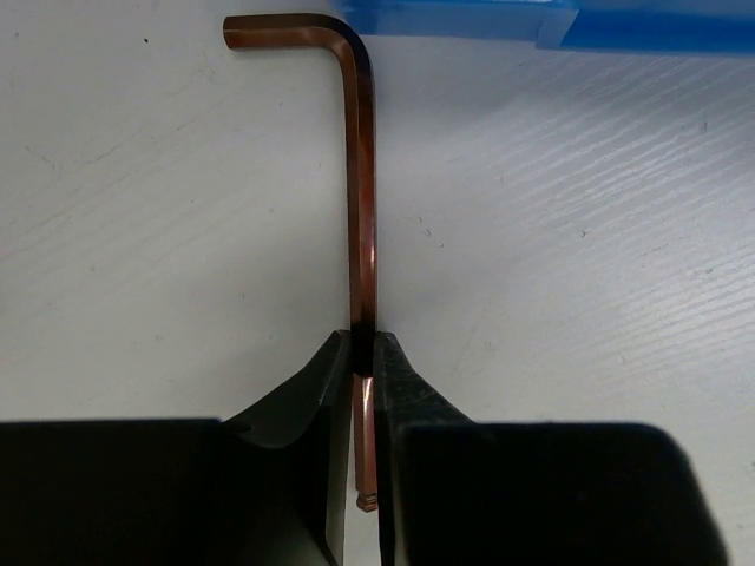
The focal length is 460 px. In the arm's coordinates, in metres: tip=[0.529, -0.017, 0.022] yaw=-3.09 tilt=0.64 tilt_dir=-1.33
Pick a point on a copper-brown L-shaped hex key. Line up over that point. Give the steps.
Copper-brown L-shaped hex key: pixel (271, 30)
Going straight down, the gripper lands at: (364, 337)
Offset right in the image ~ -0.022 m
Offset up in the image ~ 0.090 m
Image right, in the arm's axes = (cos(yaw), sin(yaw)) = (cos(-3.09), sin(-3.09)) = (-0.999, -0.052)
Image up, in the arm's axes = (-sin(yaw), cos(yaw)) = (0.052, -0.999)
Move = offset right * image right + offset up * image up = -0.022 * (-0.999, -0.052) + 0.090 * (0.052, -0.999) = (0.027, -0.089) m
Goal = tip + move = (0.529, -0.017) + (0.027, -0.089) = (0.556, -0.106) m
Distance to move = sqrt(0.027**2 + (-0.089)**2) = 0.093 m
Already lined up (within 0.02 m)? 0.093 >= 0.02, so no
